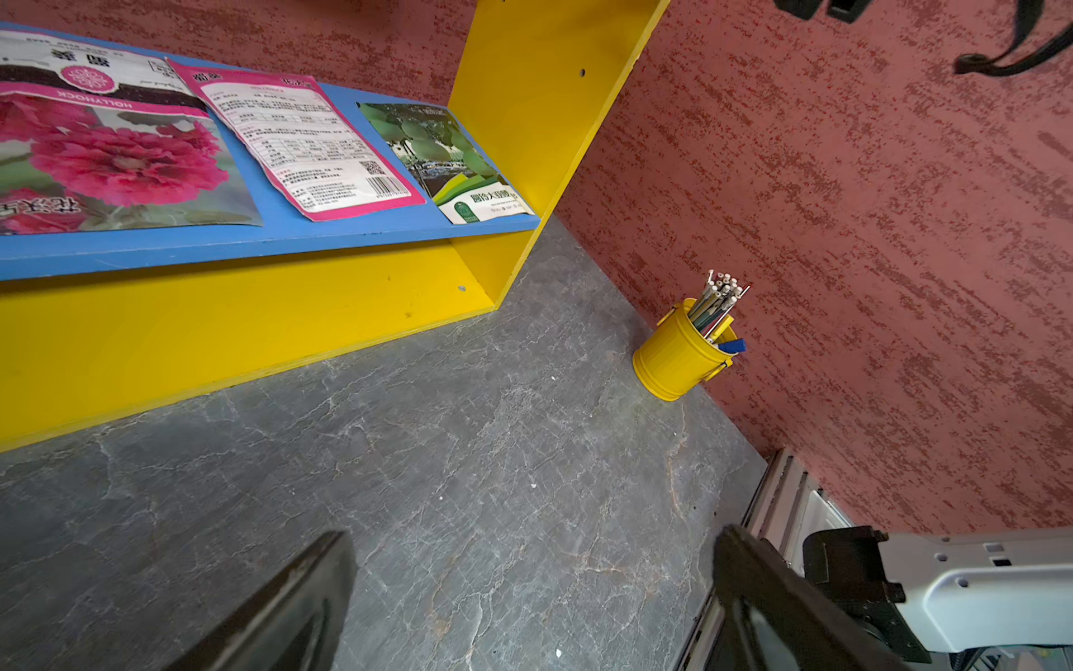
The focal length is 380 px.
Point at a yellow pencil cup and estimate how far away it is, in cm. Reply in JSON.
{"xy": [676, 362], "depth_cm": 52.0}
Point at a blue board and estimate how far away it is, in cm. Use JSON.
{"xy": [98, 250], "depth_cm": 18.1}
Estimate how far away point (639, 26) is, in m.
0.299
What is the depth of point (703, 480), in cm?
49.8
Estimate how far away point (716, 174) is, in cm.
60.4
